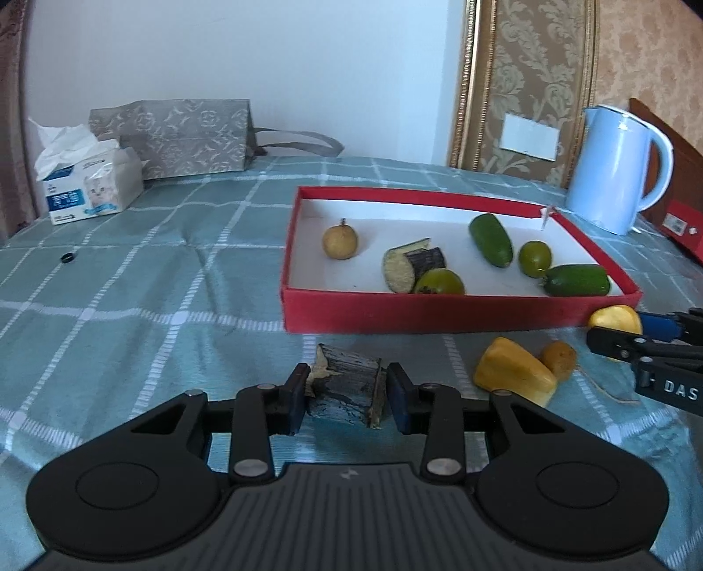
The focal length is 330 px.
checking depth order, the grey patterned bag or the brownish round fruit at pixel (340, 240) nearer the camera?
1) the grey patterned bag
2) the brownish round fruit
2) the brownish round fruit
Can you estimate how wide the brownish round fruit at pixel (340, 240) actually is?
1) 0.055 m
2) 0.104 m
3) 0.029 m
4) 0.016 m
3) 0.029 m
